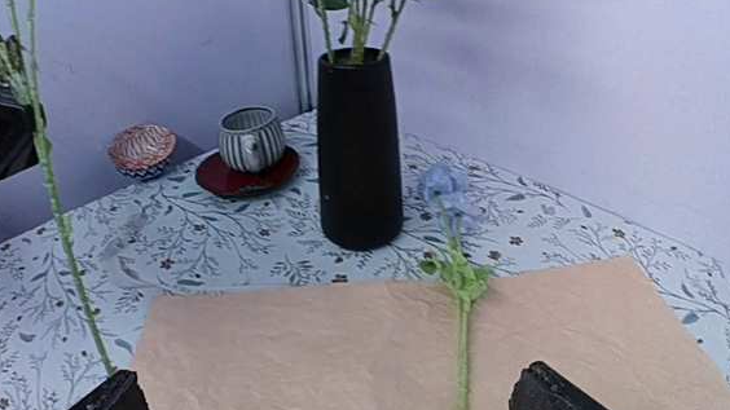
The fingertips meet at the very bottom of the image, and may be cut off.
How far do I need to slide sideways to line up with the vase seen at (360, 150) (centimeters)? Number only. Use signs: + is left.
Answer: -3.6
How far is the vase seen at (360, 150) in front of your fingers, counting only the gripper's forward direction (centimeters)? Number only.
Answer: 34.0
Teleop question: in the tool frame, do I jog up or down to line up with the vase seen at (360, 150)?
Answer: down
